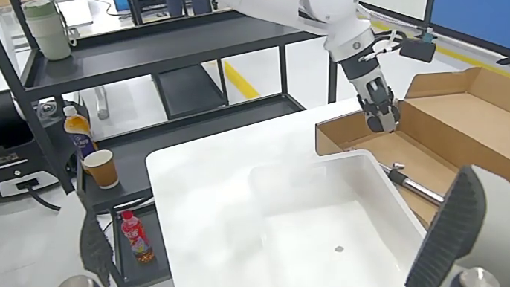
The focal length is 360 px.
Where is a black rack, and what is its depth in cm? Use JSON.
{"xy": [169, 52], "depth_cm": 95.5}
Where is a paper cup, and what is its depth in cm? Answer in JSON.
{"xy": [100, 163], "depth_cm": 107.6}
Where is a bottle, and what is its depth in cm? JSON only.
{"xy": [133, 229], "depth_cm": 117.1}
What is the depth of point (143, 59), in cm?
93.3
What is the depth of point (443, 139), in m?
0.686
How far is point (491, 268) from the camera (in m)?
0.078
